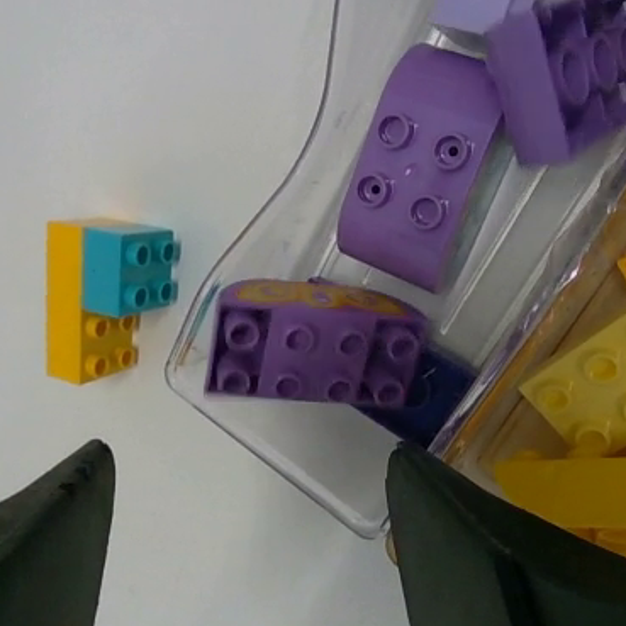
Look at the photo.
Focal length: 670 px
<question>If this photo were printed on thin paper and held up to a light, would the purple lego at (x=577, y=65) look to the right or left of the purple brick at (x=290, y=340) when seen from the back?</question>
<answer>Left.</answer>
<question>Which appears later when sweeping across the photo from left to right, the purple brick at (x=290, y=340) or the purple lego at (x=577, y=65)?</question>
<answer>The purple lego.</answer>
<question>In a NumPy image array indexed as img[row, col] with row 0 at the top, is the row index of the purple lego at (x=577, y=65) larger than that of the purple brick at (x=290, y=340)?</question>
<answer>No.</answer>
